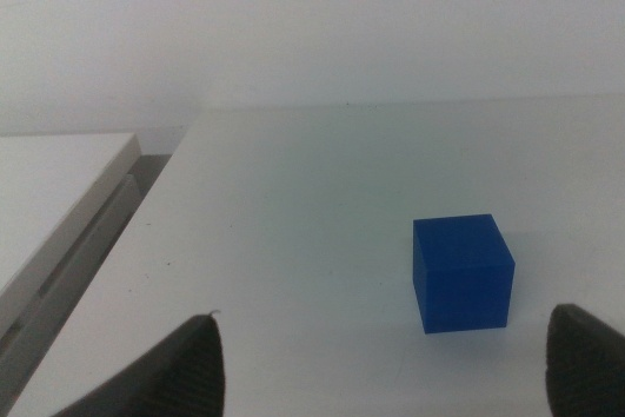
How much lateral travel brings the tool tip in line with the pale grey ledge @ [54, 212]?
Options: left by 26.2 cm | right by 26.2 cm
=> left by 26.2 cm
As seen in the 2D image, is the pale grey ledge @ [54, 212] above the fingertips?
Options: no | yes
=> yes
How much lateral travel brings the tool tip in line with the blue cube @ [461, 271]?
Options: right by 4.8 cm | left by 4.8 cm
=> right by 4.8 cm
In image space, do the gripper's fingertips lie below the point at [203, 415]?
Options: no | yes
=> no
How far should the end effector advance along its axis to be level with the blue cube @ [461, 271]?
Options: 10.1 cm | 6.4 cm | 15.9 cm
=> 15.9 cm
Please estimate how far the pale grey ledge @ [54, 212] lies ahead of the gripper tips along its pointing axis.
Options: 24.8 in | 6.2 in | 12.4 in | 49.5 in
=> 12.4 in
